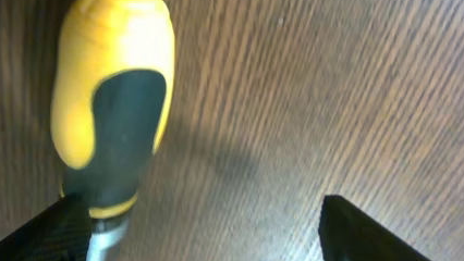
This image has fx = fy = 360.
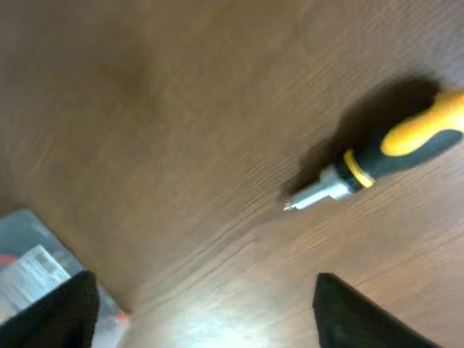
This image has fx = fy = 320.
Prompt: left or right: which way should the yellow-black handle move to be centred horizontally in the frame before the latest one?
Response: right

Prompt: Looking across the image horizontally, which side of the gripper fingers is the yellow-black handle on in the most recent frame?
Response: right

